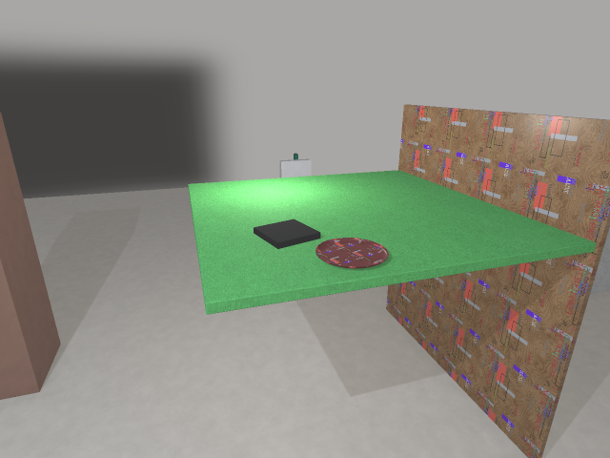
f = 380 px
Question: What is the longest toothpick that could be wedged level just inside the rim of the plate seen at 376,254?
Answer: around 19.5 cm

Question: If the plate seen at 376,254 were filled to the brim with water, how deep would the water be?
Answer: around 1.2 cm

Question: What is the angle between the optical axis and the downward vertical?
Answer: around 70 degrees

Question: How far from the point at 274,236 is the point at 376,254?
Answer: around 29.9 cm

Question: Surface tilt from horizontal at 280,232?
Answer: around 0 degrees

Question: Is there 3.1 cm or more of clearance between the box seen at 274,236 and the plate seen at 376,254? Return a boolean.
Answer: true

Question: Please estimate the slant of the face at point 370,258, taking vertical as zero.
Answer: around 90 degrees

